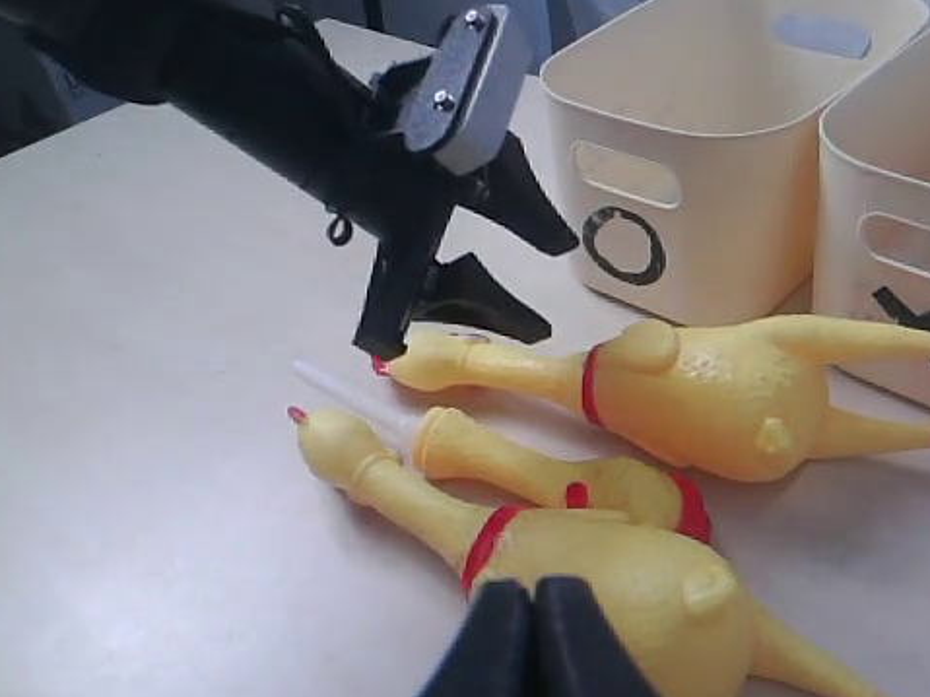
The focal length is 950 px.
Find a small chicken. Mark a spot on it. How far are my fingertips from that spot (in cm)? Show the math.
Where the fingertips would meet: pixel (528, 646), depth ≈ 12.0 cm
Small chicken: pixel (727, 402), depth ≈ 46.4 cm
Ahead = object depth − fingertip depth = 46.4 − 12.0 = 34.4 cm
Right of the fingertips ≈ 9.5 cm
Down from the fingertips ≈ -2.7 cm
Straight-line distance = √(ahead² + right² + down²) = √(34.4² + 9.5² + (-2.7)²) = 35.8 cm
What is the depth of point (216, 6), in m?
0.36
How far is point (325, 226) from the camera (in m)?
0.77
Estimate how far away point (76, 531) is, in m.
0.54
